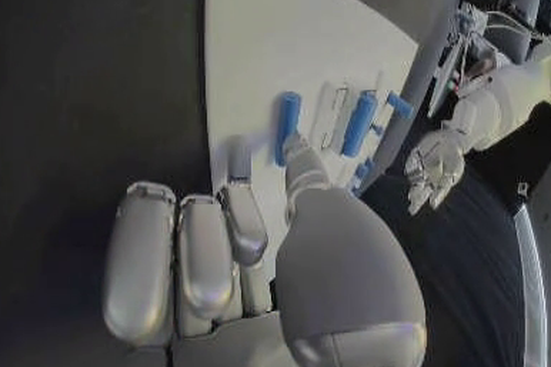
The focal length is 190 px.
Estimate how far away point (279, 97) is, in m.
0.135
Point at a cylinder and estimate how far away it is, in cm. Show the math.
Pixel: (359, 120)
Edge pixels: (347, 156), (371, 92)
Apparent span = √((371 - 347)² + (156 - 92)²) = 68 px
True span ≈ 6.5 cm
Distance from the camera = focal length × true span / apparent span = 190 × 6.5 / 68 = 18.2 cm
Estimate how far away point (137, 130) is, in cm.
8.4
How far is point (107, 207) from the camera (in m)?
0.092
